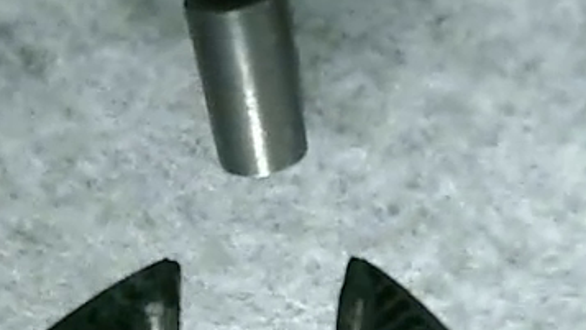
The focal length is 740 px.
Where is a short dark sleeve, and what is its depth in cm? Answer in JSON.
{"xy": [247, 73], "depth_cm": 13.0}
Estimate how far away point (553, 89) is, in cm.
13.6
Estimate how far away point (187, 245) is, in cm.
17.2
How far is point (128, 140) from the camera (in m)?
0.160
